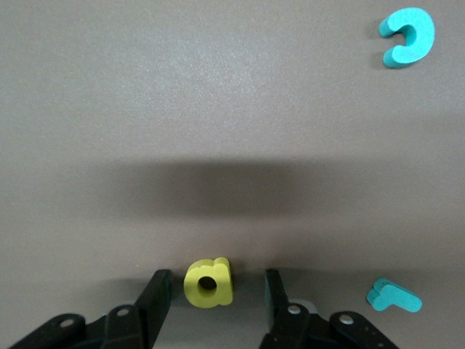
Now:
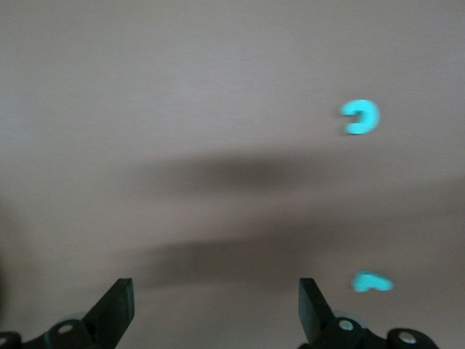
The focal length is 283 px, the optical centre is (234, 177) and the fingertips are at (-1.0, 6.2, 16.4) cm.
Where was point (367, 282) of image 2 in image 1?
[389, 296]
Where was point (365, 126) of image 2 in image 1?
[415, 51]
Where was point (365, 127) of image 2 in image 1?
[415, 52]
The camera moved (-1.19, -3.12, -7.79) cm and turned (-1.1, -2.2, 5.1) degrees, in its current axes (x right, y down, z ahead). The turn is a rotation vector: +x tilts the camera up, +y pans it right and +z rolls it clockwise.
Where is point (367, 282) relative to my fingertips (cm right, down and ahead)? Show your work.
In image 1: (389, 296)
Lens distortion: small
Corrected for the turn = (389, 296) rotated by (1.1, 2.2, -5.1) degrees = (412, 277)
Disparity in x = 412 - 367 = 45 px
Pixels from centre = 412 - 234 = 178 px
Depth = (focal length * move right - pixels from centre * move ahead) / disparity = (283 * (-1.19) - 178 * (-7.79)) / 45 = (-336.77 - (-1386.62)) / 45 = 1049.85 / 45 = 23.3 cm
Right of the camera ≈ 11.1 cm
Down from the camera ≈ 8.7 cm
Offset = (right, down, depth) - fingertips = (11.1, 8.7, 23.3) - (-1.0, 6.2, 16.4) = (12.1, 2.5, 6.9) cm
Would closing now pinch that exact spot? no
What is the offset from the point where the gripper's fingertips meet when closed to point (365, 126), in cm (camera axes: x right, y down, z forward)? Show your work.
In image 1: (415, 51)
Lens distortion: small
Corrected for the turn = (415, 51) rotated by (1.1, 2.2, -5.1) degrees = (420, 24)
Disparity in y = 24 - 126 = -102 px
Pixels from centre = 24 - 177 = -153 px
Depth = (focal length * move down - pixels from centre * move ahead) / disparity = (283 * (-3.12) - (-153) * (-7.79)) / (-102) = (-882.96 - 1191.87) / (-102) = -2074.83 / (-102) = 20.3 cm
Right of the camera = (x - centre x) * depth / focal length = (365 - 234) * 20.3 / 283 = 9.4 cm
Down from the camera = (y - centre y) * depth / focal length = (126 - 177) * 20.3 / 283 = -3.7 cm
Offset = (right, down, depth) - fingertips = (9.4, -3.7, 20.3) - (-1.0, 6.2, 16.4) = (10.4, -9.9, 3.9) cm
Would closing now pinch that exact spot? no
